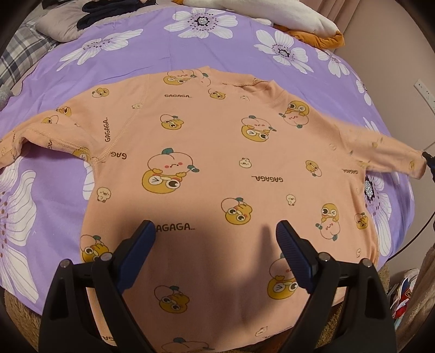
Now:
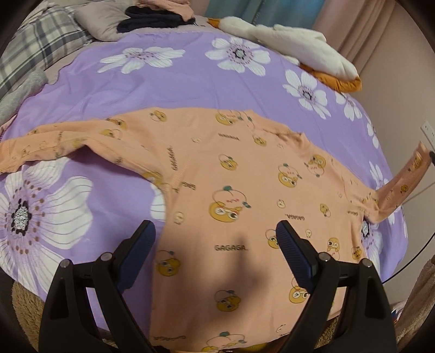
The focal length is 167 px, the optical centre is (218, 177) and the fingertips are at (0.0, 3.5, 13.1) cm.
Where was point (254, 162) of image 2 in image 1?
[207, 117]
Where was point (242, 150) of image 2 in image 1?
[193, 107]
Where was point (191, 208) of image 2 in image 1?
[119, 181]
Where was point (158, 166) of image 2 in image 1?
[87, 141]
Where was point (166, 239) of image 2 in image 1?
[89, 222]
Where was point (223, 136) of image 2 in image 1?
[169, 97]
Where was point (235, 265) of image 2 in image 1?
[179, 252]
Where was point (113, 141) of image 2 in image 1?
[47, 127]
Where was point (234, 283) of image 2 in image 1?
[179, 275]
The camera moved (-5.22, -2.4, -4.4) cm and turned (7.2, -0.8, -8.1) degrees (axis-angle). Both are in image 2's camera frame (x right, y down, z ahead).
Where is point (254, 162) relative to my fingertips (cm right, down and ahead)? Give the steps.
In image 1: (207, 117)
Lens distortion: small
Without the rotation = (207, 117) rotated by (-7.2, 0.8, 8.1) degrees = (216, 139)
Shift in x = 216 - 254 = -38 px
Pixels from centre = 216 - 218 = -2 px
Depth = (focal length · move right - pixels from centre · move ahead) / shift = (167 · (-5.22) - (-2) · (-4.4)) / (-38) = (-871.74 - 8.8) / (-38) = -880.54 / (-38) = 23.2 cm
Right of the camera ≈ 5.1 cm
Down from the camera ≈ -2.2 cm
From the fingertips = (right, down, depth) - fingertips = (5.1, -2.2, 23.2) - (0.0, 3.5, 13.1) = (5.1, -5.7, 10.1) cm
Between the fingers? no
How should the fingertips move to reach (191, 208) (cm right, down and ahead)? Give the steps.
In image 1: (119, 181)
Lens distortion: too large to triangulate
Estimated depth ≈ 16.4 cm
Right of the camera ≈ -2.7 cm
Down from the camera ≈ 3.2 cm
From the fingertips = (right, down, depth) - fingertips = (-2.7, 3.2, 16.4) - (0.0, 3.5, 13.1) = (-2.7, -0.3, 3.3) cm
Between the fingers? no
